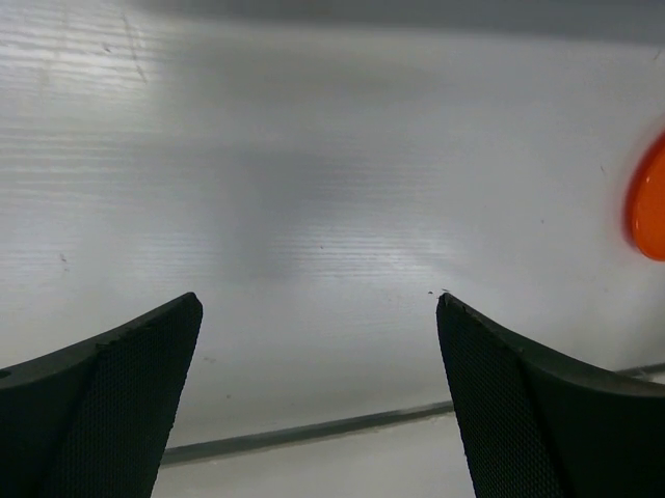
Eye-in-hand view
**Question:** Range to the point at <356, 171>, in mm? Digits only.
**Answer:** 287

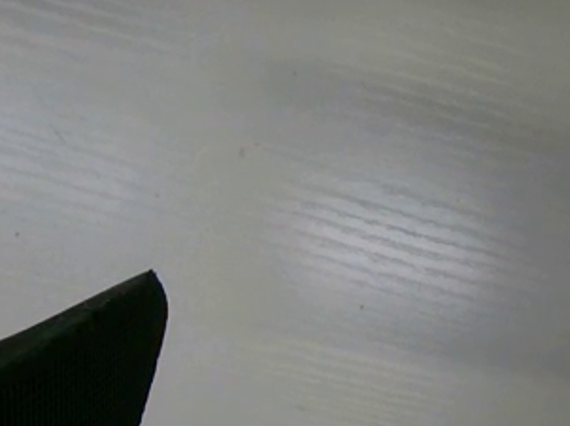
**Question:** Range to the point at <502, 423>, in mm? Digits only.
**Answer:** 264

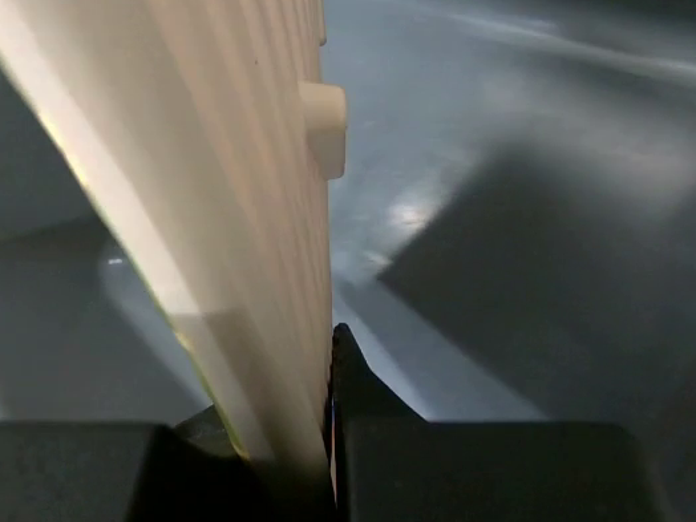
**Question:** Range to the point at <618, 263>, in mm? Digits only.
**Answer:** 232

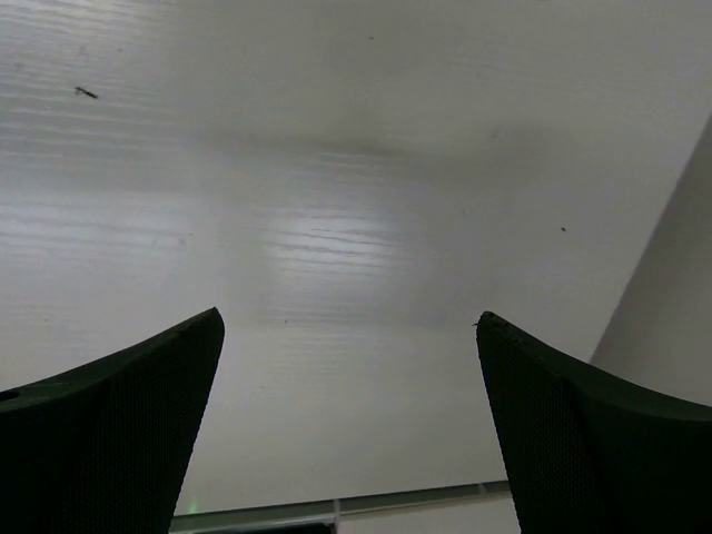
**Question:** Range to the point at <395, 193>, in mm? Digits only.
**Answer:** 204

